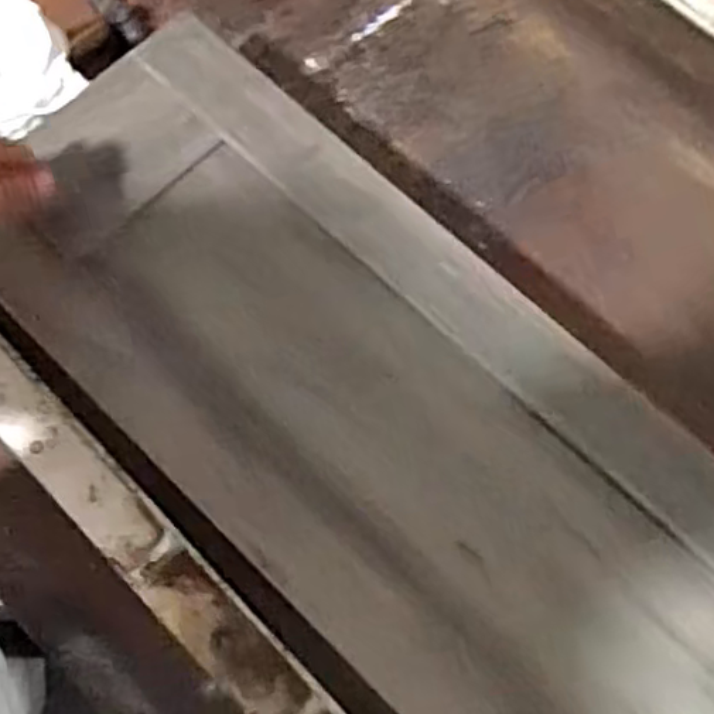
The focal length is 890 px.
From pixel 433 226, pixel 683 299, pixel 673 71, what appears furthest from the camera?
pixel 673 71

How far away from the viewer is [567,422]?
644mm

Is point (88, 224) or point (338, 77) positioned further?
point (338, 77)

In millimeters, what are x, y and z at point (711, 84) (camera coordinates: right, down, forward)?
(318, -243, 848)

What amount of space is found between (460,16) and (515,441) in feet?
1.52

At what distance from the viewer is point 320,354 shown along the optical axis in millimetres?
650

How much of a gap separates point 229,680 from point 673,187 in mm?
575

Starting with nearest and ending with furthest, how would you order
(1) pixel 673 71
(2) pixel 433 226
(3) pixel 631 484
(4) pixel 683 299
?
(3) pixel 631 484, (2) pixel 433 226, (4) pixel 683 299, (1) pixel 673 71

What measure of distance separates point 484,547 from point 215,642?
215 mm

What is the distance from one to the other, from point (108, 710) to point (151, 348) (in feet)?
0.89

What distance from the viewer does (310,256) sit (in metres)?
0.69

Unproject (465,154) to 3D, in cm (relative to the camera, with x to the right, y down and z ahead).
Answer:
(9.7, -18.1, 83.6)

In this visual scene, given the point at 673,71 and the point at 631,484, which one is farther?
the point at 673,71

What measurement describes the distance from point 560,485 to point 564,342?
4.24 inches

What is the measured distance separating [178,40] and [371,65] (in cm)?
19.6

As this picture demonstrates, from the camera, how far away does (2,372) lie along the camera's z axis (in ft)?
2.36

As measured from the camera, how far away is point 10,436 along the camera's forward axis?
27.69 inches

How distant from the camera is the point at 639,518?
61.5cm

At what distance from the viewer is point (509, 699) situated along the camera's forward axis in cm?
56.9

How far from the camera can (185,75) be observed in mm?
747

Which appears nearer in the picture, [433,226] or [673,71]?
[433,226]

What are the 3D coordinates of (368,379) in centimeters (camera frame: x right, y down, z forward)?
(0.7, 1.7, 64.1)

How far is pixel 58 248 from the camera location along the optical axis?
697 mm
